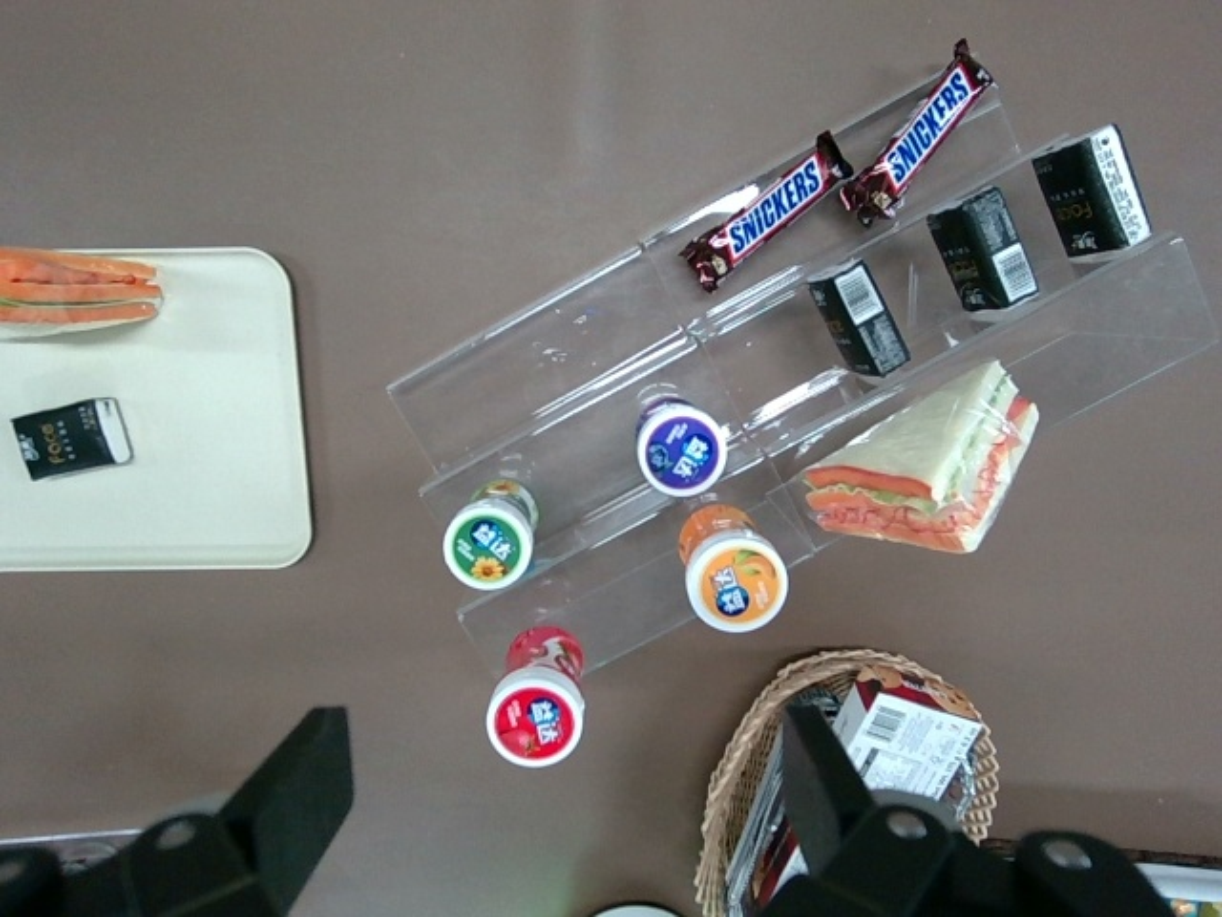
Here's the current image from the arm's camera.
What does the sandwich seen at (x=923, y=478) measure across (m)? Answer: 0.138 metres
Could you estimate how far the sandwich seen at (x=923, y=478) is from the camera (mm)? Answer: 375 millimetres
